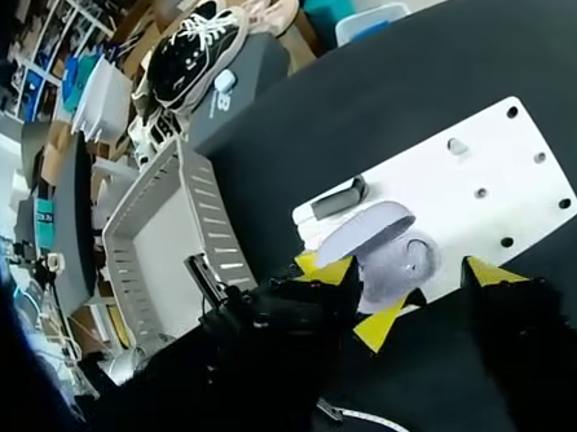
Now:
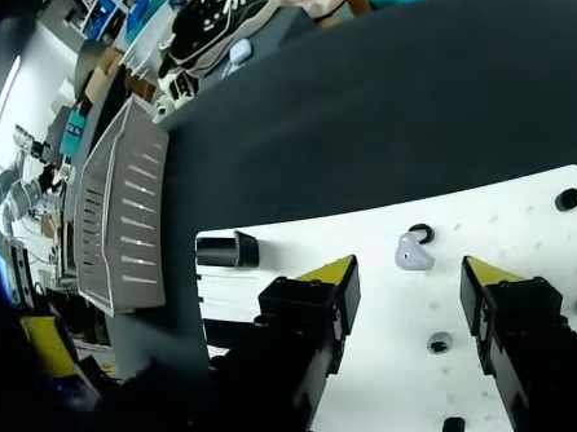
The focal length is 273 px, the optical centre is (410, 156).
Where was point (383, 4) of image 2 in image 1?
[317, 11]
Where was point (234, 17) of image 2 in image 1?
[212, 52]
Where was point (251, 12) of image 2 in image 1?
[226, 44]
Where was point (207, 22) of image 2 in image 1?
[188, 61]
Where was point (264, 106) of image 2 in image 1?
[315, 109]
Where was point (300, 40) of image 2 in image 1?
[321, 60]
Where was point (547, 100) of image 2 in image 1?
[489, 67]
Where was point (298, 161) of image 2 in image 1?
[361, 133]
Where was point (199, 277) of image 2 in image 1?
[304, 241]
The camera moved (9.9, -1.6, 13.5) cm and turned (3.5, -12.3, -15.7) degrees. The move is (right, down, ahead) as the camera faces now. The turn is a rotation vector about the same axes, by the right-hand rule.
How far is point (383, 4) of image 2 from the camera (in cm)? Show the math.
Same point in image 1: (317, 11)
Lens distortion: too large to triangulate
Estimated depth: about 90.4 cm
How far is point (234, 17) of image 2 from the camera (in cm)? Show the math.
Same point in image 1: (212, 52)
Lens distortion: too large to triangulate
Estimated depth: about 41.8 cm
